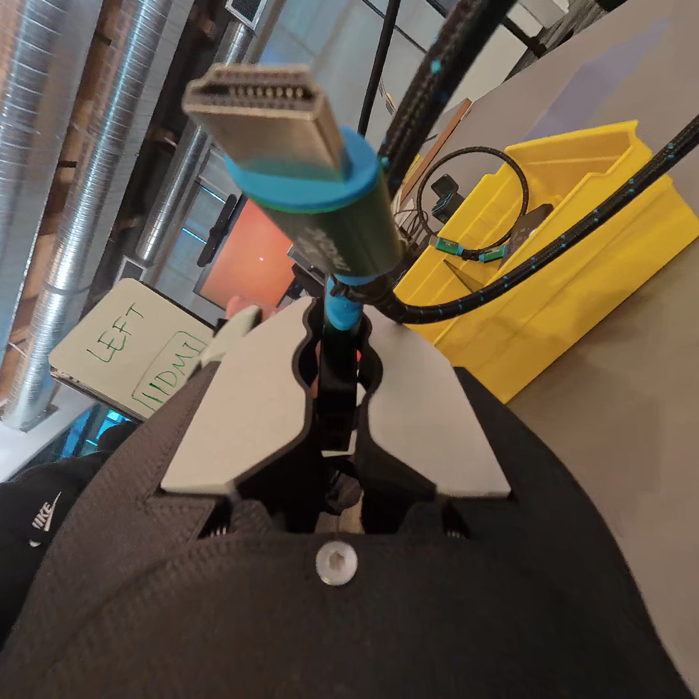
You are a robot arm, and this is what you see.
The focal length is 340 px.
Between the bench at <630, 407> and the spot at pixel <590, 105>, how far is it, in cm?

54.6

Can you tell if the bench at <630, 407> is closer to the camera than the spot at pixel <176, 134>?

yes

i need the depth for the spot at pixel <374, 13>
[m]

3.591

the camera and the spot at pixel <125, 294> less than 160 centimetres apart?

yes

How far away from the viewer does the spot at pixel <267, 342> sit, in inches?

3.9

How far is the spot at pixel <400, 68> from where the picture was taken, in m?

3.830

